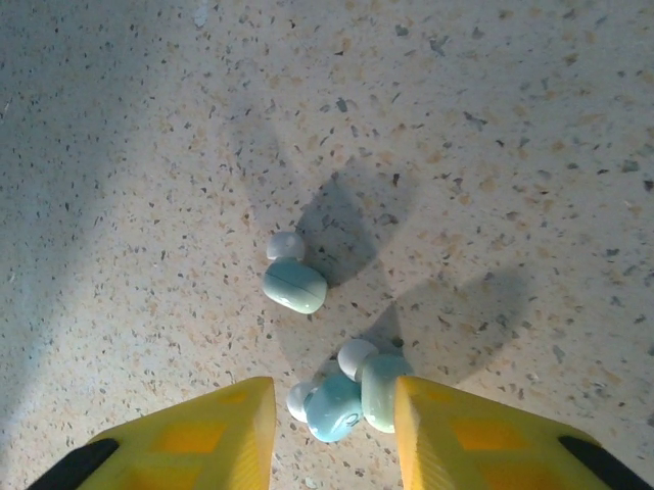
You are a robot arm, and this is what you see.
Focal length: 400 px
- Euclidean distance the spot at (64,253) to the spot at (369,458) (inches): 7.0
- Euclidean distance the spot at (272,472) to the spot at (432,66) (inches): 5.7
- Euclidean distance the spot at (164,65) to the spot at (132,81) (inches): 0.8
